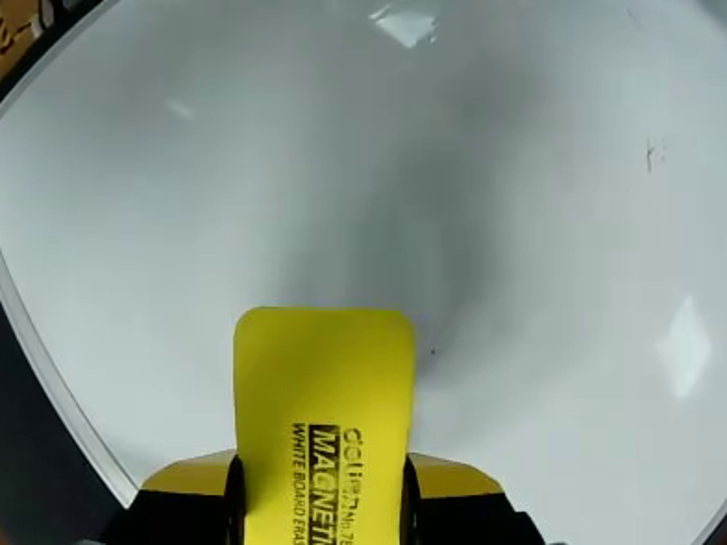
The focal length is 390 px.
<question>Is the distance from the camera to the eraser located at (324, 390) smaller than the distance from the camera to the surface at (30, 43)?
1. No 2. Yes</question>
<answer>2. Yes</answer>
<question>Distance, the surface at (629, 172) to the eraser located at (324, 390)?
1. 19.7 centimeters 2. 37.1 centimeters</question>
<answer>1. 19.7 centimeters</answer>
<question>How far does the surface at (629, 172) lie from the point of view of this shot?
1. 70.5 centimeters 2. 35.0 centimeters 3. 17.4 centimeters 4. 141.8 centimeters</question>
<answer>3. 17.4 centimeters</answer>
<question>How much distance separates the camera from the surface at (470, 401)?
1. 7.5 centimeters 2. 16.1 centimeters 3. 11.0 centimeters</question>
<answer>2. 16.1 centimeters</answer>
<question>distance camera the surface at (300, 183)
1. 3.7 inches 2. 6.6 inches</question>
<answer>2. 6.6 inches</answer>
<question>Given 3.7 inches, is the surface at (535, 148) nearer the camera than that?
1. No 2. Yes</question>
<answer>1. No</answer>
